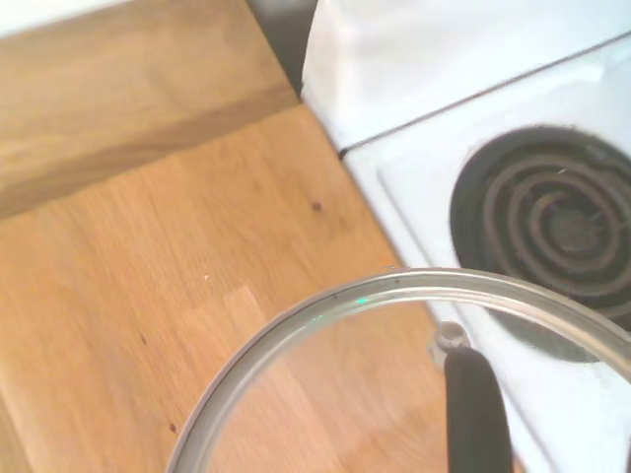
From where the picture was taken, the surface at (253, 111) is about 43 centimeters away.
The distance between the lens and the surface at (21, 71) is 41 centimeters.
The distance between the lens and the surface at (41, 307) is 35 centimeters.
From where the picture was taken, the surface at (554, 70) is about 49 centimeters away.
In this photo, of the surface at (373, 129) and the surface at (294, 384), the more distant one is the surface at (373, 129).
